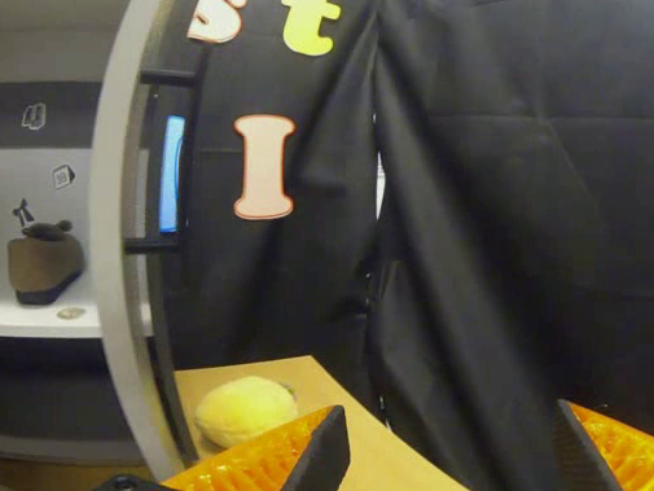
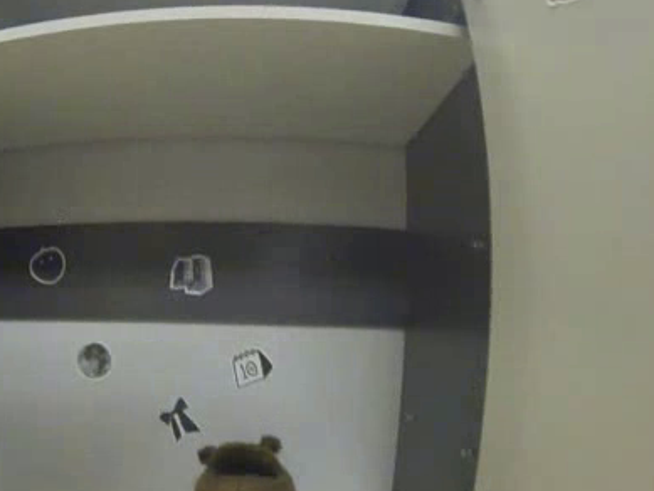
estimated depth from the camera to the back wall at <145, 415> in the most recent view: 53 centimeters
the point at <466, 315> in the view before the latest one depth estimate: 91 centimeters
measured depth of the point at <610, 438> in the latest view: 18 centimeters
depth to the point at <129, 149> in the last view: 59 centimeters
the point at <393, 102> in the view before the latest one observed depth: 110 centimeters
